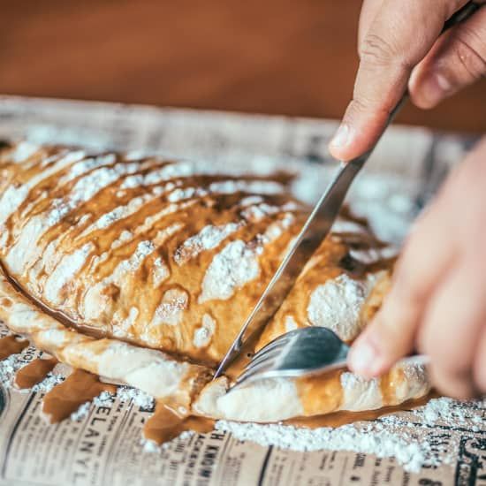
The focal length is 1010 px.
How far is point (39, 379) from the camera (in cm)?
47.7
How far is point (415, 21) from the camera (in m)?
0.473
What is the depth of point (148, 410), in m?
0.464
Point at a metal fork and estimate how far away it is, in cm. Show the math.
Position in the image: (300, 355)
Opposite edges: (247, 364), (424, 355)
Span in the image = sqrt((424 - 247)**2 + (364 - 355)**2) = 177 px
True span ~ 7.5 cm
Distance = focal length * true span / span in the image = 1010 * 7.5 / 177 = 42.8 cm
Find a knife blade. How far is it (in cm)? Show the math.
Position in the image: (297, 255)
Opposite edges: (216, 377), (369, 151)
Span in the image = sqrt((369 - 216)**2 + (377 - 151)**2) = 273 px
True span ~ 13.3 cm
Distance = focal length * true span / span in the image = 1010 * 13.3 / 273 = 49.2 cm
